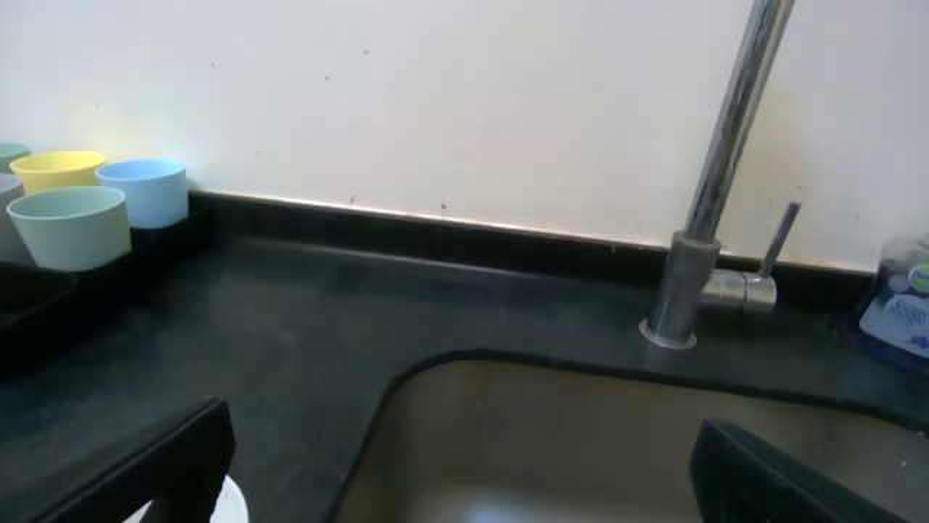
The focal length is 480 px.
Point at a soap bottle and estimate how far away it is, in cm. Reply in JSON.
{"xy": [889, 326], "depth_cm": 41.1}
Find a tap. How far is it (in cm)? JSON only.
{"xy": [698, 284], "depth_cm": 38.3}
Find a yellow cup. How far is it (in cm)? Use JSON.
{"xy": [47, 172], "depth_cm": 45.4}
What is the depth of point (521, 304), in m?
0.459
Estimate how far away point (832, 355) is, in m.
0.418
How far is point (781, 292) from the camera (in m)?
0.484
